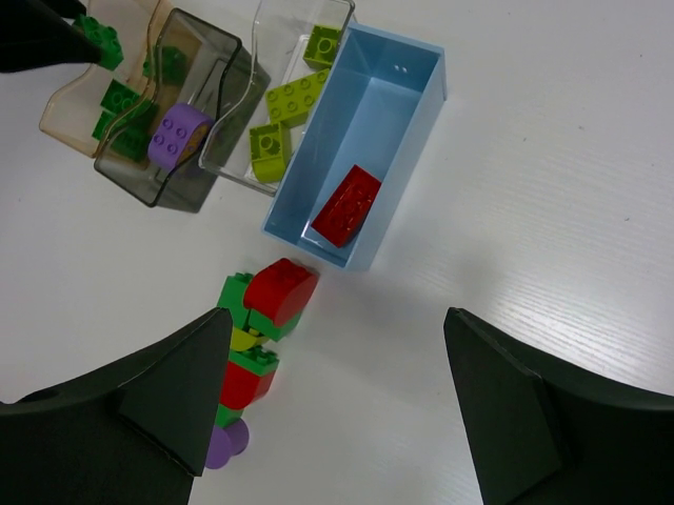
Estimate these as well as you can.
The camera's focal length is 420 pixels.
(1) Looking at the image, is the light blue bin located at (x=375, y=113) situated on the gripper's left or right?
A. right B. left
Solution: A
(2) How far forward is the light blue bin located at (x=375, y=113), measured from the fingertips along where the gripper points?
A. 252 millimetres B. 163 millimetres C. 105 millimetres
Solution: A
